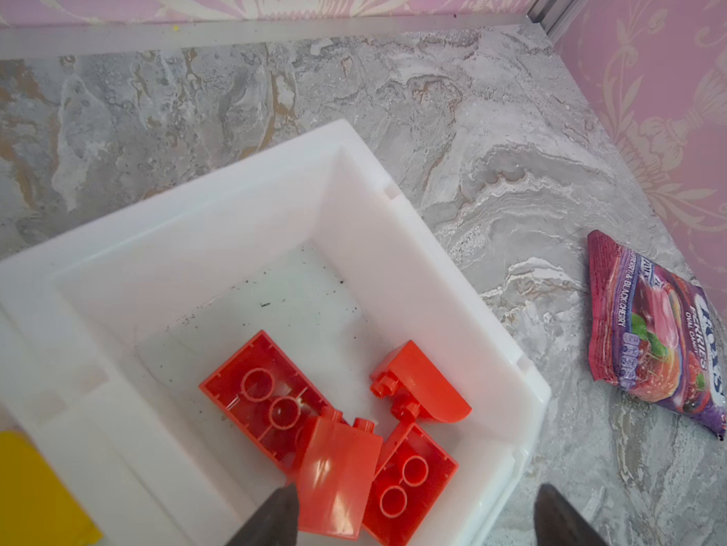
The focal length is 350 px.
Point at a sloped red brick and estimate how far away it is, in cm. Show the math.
Position in the image: (337, 479)
Endpoints: (294, 463), (372, 483)
Size in pixels = √((372 - 294)² + (483 - 463)²) = 81 px
Physical size ≈ 3.3 cm
Depth = focal length · physical size / size in pixels = 350 · 3.3 / 81 = 14.3 cm
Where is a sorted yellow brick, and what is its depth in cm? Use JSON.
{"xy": [3, 522], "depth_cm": 10.5}
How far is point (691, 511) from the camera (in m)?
0.28
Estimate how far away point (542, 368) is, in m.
0.26
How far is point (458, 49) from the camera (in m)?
0.32
